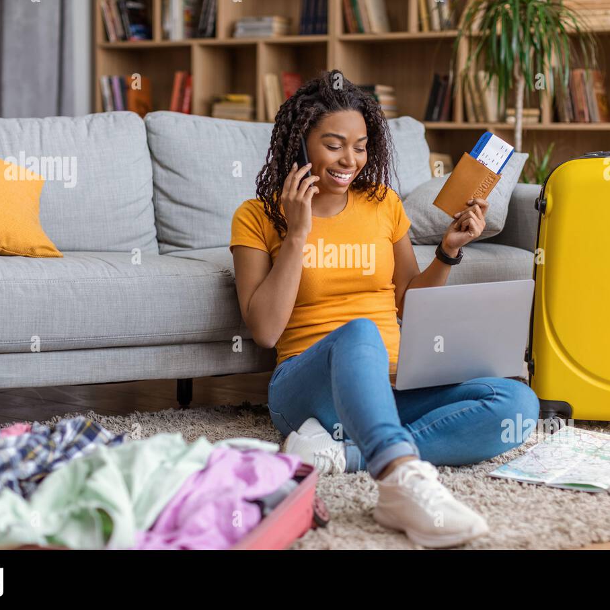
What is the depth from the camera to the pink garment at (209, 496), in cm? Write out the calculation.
Edges: (137, 548), (298, 461)
Actual span parallel to the image plane ≈ 24.0 cm
Span in the image = √((298 − 137)² + (548 − 461)²) = 183 px
Focal length ≈ 990 px
Depth = focal length × actual span / span in the image = 990 × 24.0 / 183 = 129.8 cm
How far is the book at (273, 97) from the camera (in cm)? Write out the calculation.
Edges: (267, 73), (272, 121)
Actual span parallel to the image plane ≈ 22.5 cm
Span in the image = √((272 − 267)² + (121 − 73)²) = 48 px
Depth = focal length × actual span / span in the image = 990 × 22.5 / 48 = 464.1 cm
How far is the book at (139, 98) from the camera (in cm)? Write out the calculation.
Edges: (139, 73), (140, 116)
Actual span parallel to the image plane ≈ 21.5 cm
Span in the image = √((140 − 139)² + (116 − 73)²) = 43 px
Depth = focal length × actual span / span in the image = 990 × 21.5 / 43 = 495.0 cm
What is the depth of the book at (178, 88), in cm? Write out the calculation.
Edges: (181, 70), (174, 111)
Actual span parallel to the image plane ≈ 19.9 cm
Span in the image = √((181 − 174)² + (111 − 70)²) = 42 px
Depth = focal length × actual span / span in the image = 990 × 19.9 / 42 = 469.1 cm
